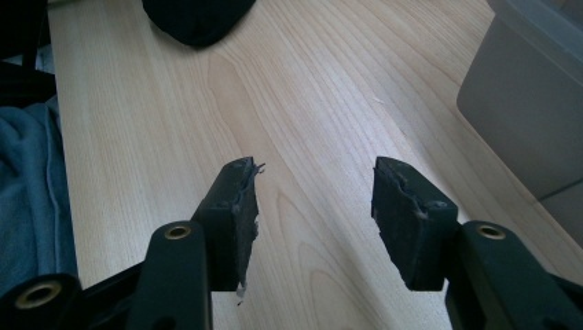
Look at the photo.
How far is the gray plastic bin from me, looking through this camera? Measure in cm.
The range from the camera to the gray plastic bin is 12.5 cm.
